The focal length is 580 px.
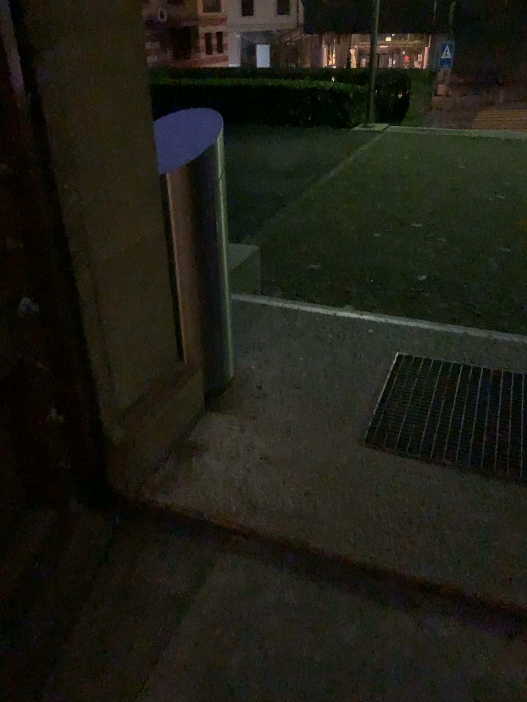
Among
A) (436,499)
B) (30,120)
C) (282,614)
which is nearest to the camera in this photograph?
(30,120)

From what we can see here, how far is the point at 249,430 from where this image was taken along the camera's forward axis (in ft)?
7.08

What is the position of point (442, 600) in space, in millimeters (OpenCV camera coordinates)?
(461, 661, 1503)

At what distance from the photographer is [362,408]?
2.29m

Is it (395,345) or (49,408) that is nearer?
(49,408)

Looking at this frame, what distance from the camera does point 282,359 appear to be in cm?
263

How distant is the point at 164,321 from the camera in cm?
200

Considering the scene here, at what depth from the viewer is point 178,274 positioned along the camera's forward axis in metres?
1.98

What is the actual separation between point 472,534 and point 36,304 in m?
1.33

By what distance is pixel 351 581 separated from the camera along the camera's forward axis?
61.4 inches

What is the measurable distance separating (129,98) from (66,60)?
0.27 m

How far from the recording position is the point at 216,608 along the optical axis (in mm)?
1505

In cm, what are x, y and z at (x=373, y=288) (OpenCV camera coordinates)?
(83, -41, 437)

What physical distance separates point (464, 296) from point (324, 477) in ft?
8.91

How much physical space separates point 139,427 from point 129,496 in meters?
0.22

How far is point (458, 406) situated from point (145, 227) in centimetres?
135

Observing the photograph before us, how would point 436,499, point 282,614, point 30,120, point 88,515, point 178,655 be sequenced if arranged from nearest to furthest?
point 30,120, point 178,655, point 282,614, point 88,515, point 436,499

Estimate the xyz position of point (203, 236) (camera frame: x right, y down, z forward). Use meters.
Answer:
(-0.21, -0.38, 2.05)

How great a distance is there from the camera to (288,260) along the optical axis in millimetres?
4801

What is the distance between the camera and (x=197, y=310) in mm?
2127

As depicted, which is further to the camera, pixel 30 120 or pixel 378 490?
pixel 378 490

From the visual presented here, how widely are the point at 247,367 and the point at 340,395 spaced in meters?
0.44

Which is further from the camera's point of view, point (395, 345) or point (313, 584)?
point (395, 345)
